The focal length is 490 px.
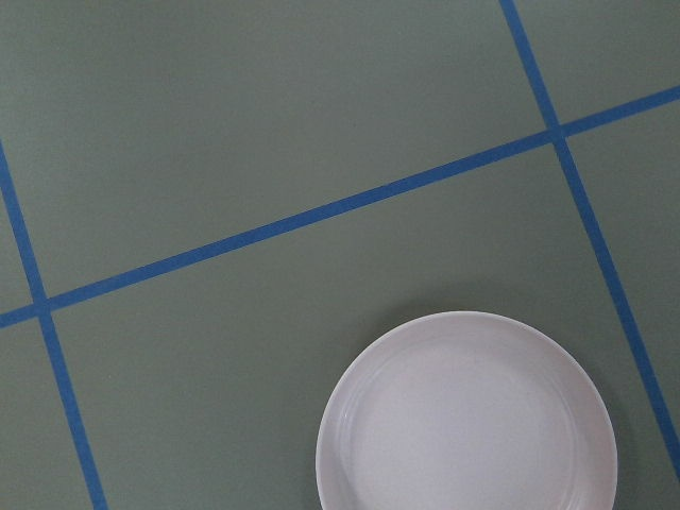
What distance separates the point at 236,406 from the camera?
35.8 cm

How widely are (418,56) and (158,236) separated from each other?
0.775 ft

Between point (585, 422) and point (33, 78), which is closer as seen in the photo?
point (585, 422)

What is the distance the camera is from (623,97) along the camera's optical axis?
367 mm

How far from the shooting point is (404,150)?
1.204 feet

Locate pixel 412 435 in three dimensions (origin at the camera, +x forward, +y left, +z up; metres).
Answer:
(0.349, -0.051, -0.126)

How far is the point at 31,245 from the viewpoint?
36.8 centimetres

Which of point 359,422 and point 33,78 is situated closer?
point 359,422

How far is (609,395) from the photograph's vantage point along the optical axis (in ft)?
1.156

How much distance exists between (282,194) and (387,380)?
15.5 cm

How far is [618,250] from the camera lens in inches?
14.15

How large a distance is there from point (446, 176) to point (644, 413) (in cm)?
22.1

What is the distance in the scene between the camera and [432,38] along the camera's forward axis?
0.372m

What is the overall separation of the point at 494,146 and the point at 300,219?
15.4cm

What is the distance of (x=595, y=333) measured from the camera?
1.167 ft

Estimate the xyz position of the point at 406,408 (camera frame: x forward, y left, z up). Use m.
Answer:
(0.350, -0.047, -0.107)

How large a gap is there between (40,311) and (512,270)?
349mm

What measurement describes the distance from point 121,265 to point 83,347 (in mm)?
67

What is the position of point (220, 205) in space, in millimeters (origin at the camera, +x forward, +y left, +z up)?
(367, 89, 38)

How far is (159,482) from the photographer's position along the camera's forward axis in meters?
0.356
